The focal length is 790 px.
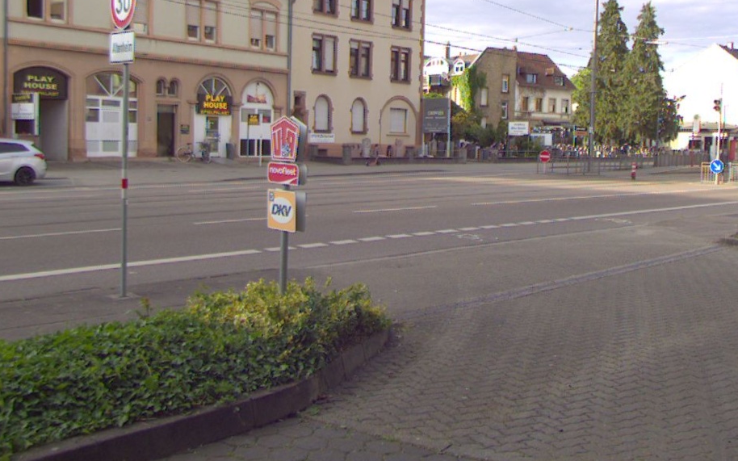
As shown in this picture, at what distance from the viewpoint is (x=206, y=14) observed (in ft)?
132

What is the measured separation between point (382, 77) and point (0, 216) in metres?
37.6

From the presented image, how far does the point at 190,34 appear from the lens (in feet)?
130

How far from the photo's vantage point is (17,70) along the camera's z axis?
33560 mm

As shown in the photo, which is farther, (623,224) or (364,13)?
(364,13)

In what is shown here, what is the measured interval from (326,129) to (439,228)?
32.5 metres

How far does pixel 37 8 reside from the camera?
3376cm

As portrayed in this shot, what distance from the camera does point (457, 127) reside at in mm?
65524

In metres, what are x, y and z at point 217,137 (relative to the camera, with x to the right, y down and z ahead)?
(-7.90, -4.70, 41.53)

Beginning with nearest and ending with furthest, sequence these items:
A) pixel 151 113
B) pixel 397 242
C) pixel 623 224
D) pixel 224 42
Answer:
pixel 397 242
pixel 623 224
pixel 151 113
pixel 224 42

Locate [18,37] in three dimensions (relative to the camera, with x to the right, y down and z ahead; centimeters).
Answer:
(-1457, -774, 3303)

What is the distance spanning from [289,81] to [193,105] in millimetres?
6596

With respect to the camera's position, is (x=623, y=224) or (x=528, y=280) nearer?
(x=528, y=280)

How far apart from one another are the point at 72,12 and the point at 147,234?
82.6 feet

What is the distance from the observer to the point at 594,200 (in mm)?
22211

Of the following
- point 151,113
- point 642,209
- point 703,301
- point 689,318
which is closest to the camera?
point 689,318

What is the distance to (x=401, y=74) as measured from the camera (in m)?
52.1

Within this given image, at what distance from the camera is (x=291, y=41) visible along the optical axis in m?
44.4

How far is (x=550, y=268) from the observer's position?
11.0 m

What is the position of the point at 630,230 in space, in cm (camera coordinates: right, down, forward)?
(524, -1, 1584)

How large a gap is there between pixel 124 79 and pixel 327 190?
61.3 ft

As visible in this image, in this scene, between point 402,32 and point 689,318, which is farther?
point 402,32

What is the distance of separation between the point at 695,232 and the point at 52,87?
28.8 metres
